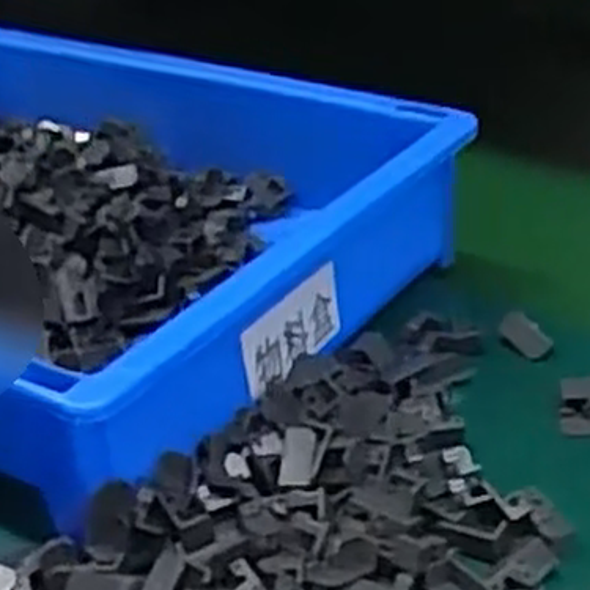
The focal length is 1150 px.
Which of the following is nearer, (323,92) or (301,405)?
(301,405)

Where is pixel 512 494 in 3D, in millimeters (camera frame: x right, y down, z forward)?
(67, 62, 352)

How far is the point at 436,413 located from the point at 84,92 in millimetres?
259

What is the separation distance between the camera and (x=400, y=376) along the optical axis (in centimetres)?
40.3

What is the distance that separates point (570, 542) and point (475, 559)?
0.03 meters

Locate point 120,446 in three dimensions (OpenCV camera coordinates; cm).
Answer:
(-4.9, 4.3, 33.2)

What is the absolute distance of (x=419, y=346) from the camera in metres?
0.42

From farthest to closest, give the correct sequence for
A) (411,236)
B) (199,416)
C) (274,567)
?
(411,236) → (199,416) → (274,567)

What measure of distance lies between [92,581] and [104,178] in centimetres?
19.9

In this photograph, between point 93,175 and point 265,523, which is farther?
point 93,175

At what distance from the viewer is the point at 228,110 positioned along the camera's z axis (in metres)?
0.52

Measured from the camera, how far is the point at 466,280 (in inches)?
18.57

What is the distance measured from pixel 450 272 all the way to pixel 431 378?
0.08m

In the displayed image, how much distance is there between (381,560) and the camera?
33.2cm

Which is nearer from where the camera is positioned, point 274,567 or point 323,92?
point 274,567

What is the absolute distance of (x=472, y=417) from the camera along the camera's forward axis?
389mm

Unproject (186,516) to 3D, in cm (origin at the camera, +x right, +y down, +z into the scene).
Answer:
(-3.1, 6.5, 33.9)

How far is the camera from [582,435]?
375 millimetres

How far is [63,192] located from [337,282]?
11.3 centimetres

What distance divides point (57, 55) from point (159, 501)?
0.892 feet

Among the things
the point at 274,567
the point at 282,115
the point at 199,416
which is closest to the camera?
the point at 274,567

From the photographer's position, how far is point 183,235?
473mm

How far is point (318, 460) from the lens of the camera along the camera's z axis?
36.0cm
